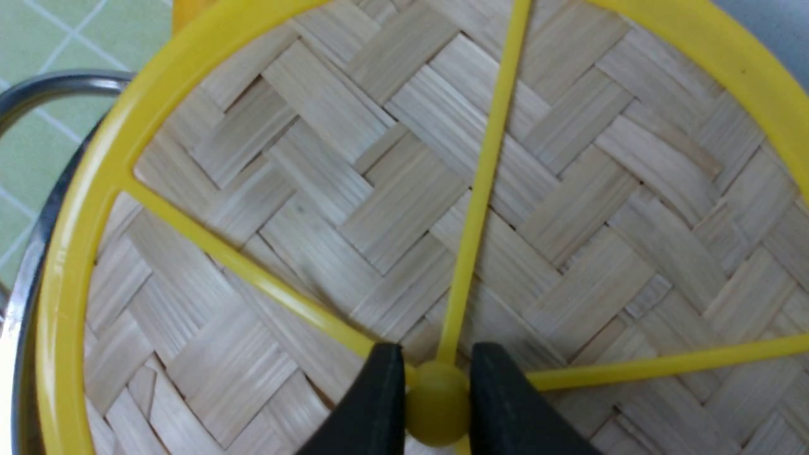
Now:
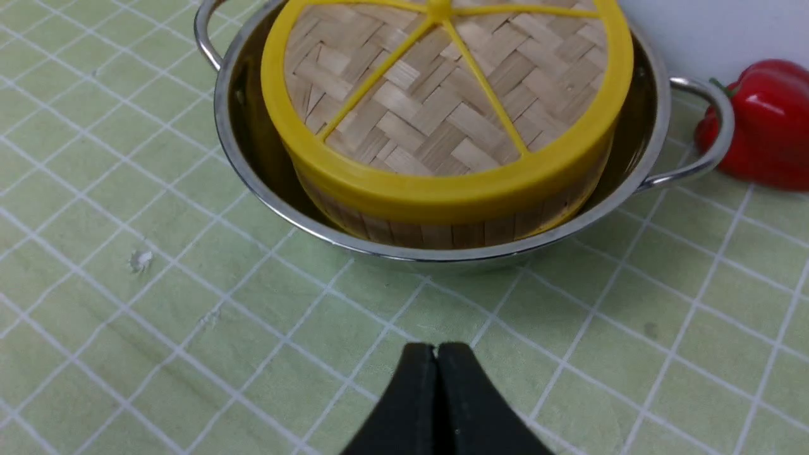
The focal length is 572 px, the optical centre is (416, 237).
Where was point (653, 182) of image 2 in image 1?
out of view
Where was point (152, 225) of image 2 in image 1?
out of view
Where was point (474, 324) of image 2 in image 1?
out of view
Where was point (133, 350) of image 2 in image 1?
out of view
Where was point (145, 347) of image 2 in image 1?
out of view
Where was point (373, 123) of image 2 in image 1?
out of view
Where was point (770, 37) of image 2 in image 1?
out of view
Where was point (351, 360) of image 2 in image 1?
out of view
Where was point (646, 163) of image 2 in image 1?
out of view
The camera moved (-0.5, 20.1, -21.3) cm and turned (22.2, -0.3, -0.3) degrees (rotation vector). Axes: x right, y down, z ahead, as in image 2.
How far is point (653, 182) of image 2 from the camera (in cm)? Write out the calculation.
Same point in image 1: out of view, so can't triangulate
Depth ≈ 32.6 cm
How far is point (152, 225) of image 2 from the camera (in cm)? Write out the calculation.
Same point in image 1: out of view, so can't triangulate
Depth ≈ 40.7 cm
